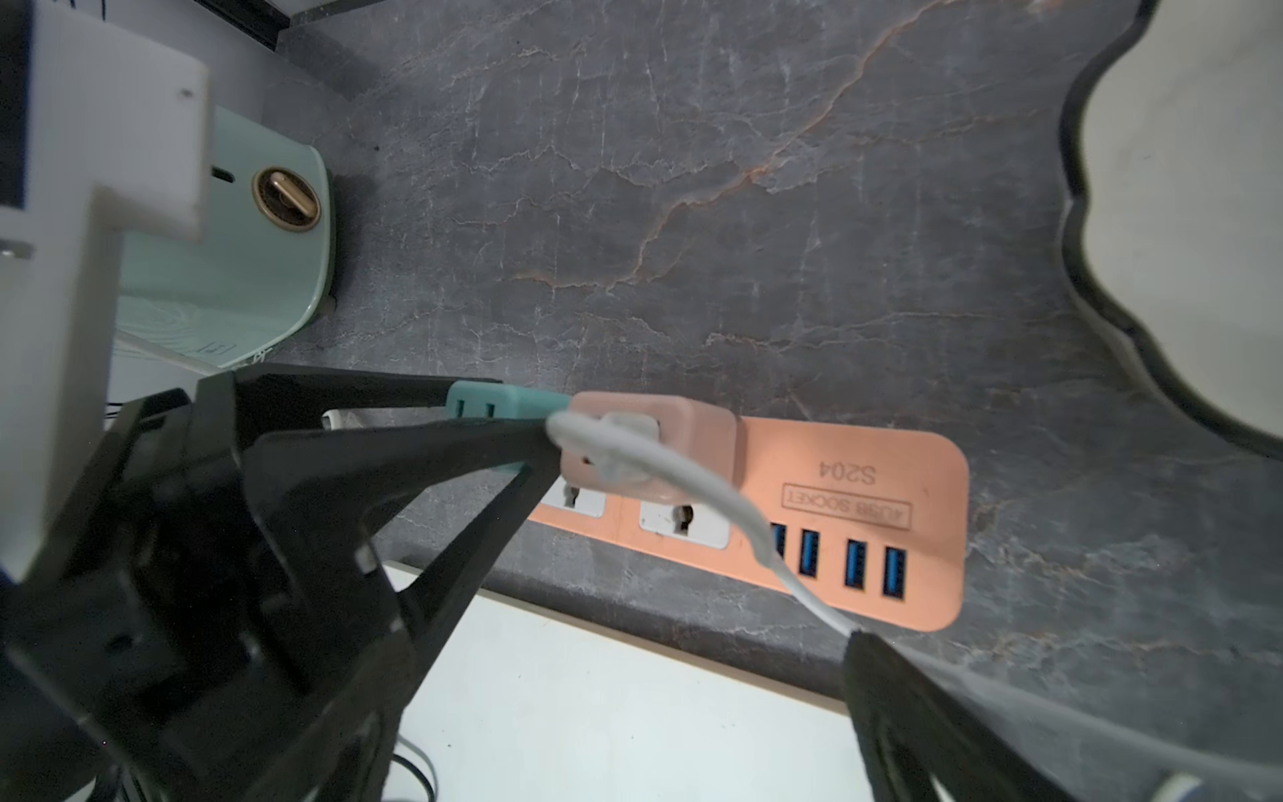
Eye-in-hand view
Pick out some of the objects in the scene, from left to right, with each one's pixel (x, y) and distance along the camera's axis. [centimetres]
- mint green toaster: [260, 270]; 29.1 cm
- orange power strip: [875, 520]; 12.2 cm

